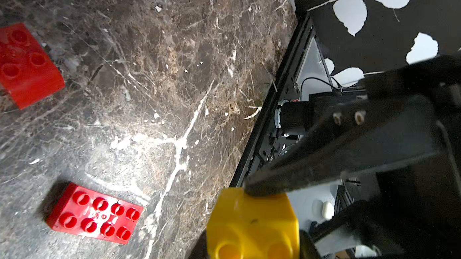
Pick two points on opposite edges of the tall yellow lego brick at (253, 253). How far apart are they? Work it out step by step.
Real size ~ 2.9 cm
Edges: (209, 255), (298, 252)
Size in pixels = sqrt((298 - 209)**2 + (255 - 252)**2) = 89 px
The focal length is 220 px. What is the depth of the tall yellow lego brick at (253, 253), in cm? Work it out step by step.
Depth = focal length * real size / size in pixels = 220 * 2.9 / 89 = 7.2 cm
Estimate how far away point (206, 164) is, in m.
0.312
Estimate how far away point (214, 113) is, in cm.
32.6
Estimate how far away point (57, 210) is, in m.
0.175
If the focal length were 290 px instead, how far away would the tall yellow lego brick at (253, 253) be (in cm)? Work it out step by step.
Depth = focal length * real size / size in pixels = 290 * 2.9 / 89 = 9.4 cm
